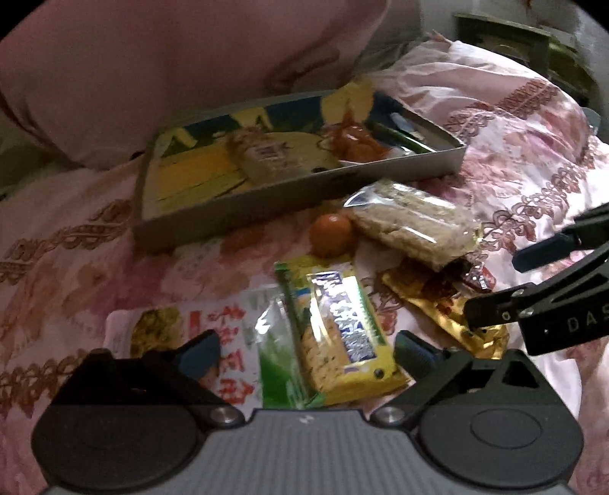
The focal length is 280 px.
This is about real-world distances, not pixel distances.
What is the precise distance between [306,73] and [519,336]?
60.6 centimetres

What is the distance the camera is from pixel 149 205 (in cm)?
24.8

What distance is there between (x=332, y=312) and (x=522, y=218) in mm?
232

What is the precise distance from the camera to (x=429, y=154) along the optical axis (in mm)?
252

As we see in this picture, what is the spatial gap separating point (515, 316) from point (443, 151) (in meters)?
0.212

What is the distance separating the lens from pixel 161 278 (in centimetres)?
20.4

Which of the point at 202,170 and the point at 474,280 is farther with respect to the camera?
the point at 202,170

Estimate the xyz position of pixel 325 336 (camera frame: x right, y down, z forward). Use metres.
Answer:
(0.010, 0.041, 0.156)

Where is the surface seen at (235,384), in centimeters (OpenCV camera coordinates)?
(-4.0, 6.7, 14.4)

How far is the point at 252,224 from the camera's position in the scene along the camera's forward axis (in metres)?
0.245

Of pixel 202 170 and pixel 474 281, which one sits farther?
pixel 202 170

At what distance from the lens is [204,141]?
0.365 metres

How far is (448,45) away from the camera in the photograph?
0.448 meters

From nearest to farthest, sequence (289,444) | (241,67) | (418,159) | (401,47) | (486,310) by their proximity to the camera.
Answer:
(289,444)
(486,310)
(418,159)
(241,67)
(401,47)

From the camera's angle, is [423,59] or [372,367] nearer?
[372,367]

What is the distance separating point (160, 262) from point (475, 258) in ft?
0.868

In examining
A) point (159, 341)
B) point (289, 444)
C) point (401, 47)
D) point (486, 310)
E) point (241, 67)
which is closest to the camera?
point (289, 444)

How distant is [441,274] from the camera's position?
189mm

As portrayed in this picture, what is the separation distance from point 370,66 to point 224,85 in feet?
1.192

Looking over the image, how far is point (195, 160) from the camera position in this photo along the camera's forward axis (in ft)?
1.071

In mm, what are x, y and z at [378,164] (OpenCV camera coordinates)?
(63, -90, 238)

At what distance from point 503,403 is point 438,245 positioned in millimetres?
134

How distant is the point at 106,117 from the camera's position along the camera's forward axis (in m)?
0.378
